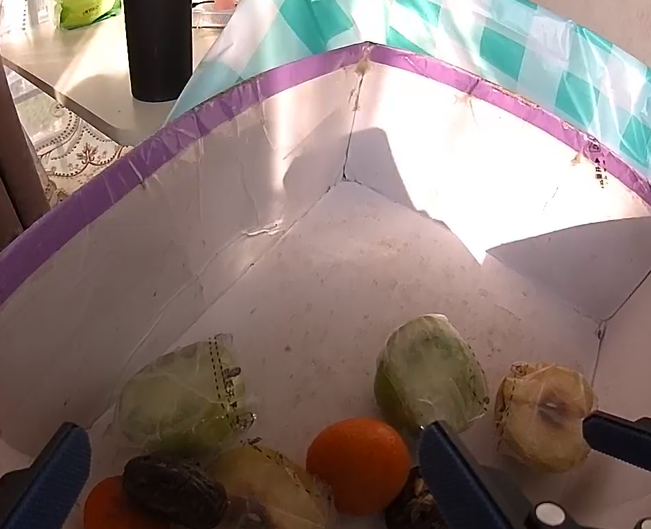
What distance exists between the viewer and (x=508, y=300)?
275 mm

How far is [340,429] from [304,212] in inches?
6.65

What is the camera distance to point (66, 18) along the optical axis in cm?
57.3

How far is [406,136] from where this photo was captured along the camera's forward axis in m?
0.285

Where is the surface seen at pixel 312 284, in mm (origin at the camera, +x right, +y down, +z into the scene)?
(-8, 12, 259)

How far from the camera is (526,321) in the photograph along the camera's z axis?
26.5 cm

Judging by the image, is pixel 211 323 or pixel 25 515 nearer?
pixel 25 515

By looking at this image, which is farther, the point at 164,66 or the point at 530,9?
the point at 530,9

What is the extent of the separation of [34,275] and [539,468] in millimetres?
236

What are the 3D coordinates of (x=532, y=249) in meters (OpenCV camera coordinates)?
(0.150, -0.014, 0.281)

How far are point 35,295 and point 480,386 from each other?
0.659 ft

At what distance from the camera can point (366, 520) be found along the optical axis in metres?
0.170

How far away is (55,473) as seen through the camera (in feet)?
0.232

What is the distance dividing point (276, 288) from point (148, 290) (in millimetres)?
87

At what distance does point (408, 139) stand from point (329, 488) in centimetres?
22.7

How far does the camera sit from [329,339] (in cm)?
23.5

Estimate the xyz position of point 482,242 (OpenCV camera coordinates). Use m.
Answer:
(0.117, -0.018, 0.301)

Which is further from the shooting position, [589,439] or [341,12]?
[341,12]

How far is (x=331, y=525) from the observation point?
0.166 meters

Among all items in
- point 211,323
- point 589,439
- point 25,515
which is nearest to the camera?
point 25,515

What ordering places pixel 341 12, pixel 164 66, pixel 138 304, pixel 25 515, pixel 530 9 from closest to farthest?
pixel 25 515 → pixel 138 304 → pixel 341 12 → pixel 164 66 → pixel 530 9

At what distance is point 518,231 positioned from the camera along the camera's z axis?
0.281 metres

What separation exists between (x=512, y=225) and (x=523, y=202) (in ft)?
0.064
